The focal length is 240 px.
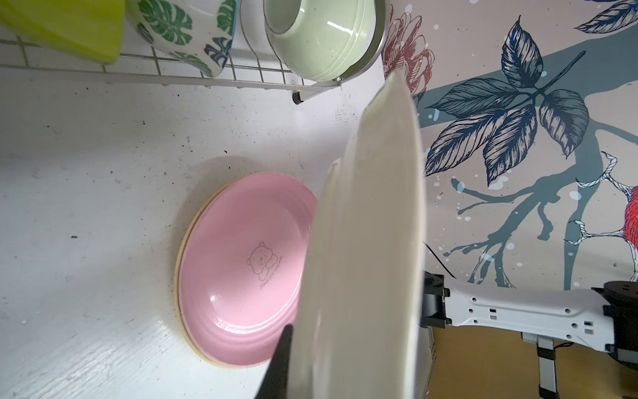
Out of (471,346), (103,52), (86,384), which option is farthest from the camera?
(471,346)

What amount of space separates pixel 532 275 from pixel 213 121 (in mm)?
809

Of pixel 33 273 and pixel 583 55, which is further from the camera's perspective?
pixel 583 55

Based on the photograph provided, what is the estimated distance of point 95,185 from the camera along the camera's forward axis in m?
0.185

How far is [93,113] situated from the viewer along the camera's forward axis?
184 mm

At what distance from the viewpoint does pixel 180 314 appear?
0.686ft

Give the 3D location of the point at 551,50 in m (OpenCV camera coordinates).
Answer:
(0.459, -0.275, 0.483)

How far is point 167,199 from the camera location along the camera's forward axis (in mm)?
225

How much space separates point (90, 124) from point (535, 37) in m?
0.730

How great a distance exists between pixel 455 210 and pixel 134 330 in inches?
29.13

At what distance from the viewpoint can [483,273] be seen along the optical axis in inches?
28.00

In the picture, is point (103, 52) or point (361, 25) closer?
point (103, 52)

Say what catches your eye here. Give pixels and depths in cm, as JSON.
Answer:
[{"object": "pink plate", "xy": [245, 262], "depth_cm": 27.8}, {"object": "tan plate", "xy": [184, 243], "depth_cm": 22.0}]

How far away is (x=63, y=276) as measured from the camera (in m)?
0.171

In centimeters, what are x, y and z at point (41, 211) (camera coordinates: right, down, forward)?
(-19.4, 0.8, 16.3)

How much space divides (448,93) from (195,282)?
0.668 m

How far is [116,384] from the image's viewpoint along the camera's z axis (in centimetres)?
19.4

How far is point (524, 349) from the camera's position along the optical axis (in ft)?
2.580
